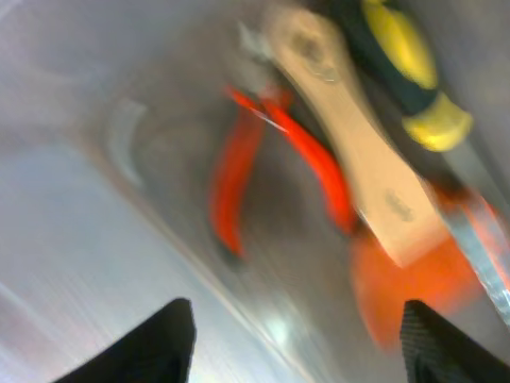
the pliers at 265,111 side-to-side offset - Left: 16 millimeters
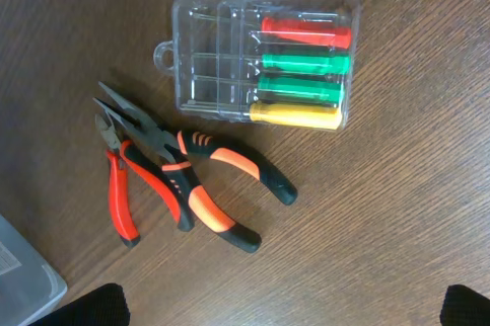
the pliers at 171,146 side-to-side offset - Left: 79 millimeters
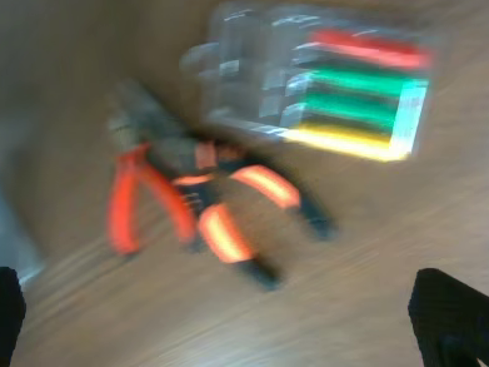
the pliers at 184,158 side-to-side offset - Left: 21 millimeters
